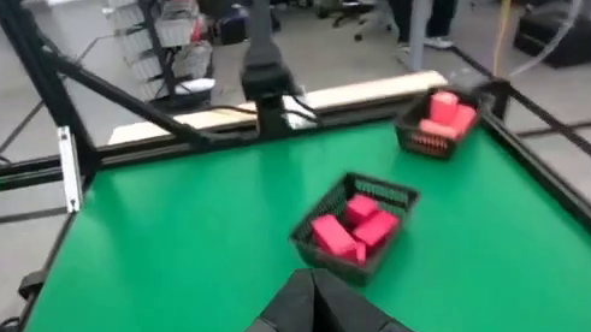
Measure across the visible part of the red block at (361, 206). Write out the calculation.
Real size ≈ 4.2 cm
Endpoints: (347, 221), (369, 198)
Apparent size = √((369 − 347)² + (221 − 198)²) = 32 px
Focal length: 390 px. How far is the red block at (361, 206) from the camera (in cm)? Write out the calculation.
Distance from the camera = focal length × real size / apparent size = 390 × 4.2 / 32 = 51.2 cm
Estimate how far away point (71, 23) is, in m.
4.56
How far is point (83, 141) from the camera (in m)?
0.71
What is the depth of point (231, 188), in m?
0.65
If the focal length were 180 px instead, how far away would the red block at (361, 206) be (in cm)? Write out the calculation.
Distance from the camera = focal length × real size / apparent size = 180 × 4.2 / 32 = 23.6 cm
